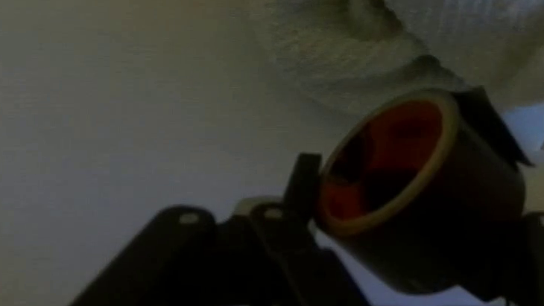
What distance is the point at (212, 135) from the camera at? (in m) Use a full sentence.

The z-distance from the camera to the point at (212, 135) is 0.249 m.

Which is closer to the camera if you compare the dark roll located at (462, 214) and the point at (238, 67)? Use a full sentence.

Comparing the dark roll located at (462, 214) and the point at (238, 67), the smaller distance from the camera belongs to the dark roll located at (462, 214).

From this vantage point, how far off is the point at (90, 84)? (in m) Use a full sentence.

From where the picture was taken, the point at (90, 84) is about 0.248 m away.

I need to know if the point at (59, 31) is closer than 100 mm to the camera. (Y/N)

N

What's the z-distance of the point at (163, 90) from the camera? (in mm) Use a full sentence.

The depth of the point at (163, 90) is 248 mm.

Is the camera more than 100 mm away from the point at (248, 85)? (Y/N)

Y

